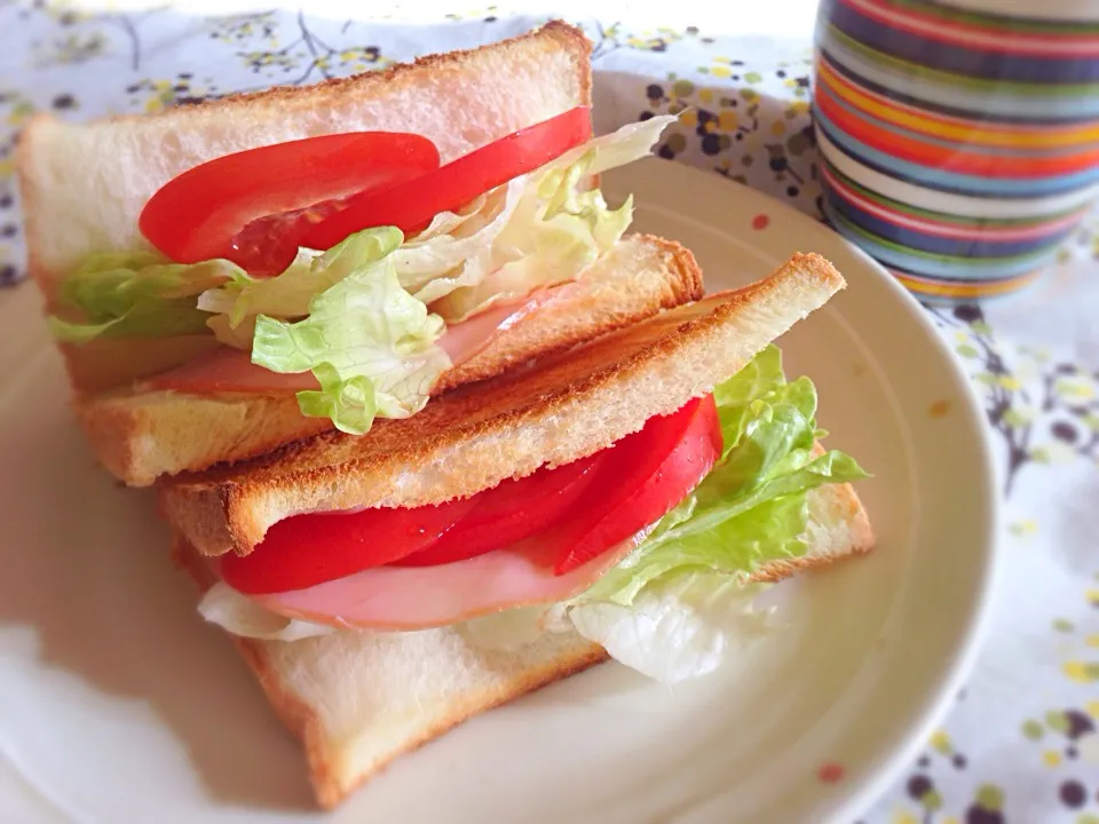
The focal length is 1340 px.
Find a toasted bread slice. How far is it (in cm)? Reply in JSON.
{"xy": [448, 667], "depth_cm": 24.7}
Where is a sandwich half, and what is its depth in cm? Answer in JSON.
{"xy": [524, 529], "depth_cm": 24.0}
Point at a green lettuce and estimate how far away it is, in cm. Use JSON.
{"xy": [372, 286], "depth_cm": 22.5}
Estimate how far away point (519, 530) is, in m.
0.239
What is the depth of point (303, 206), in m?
0.247
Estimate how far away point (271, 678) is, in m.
0.241
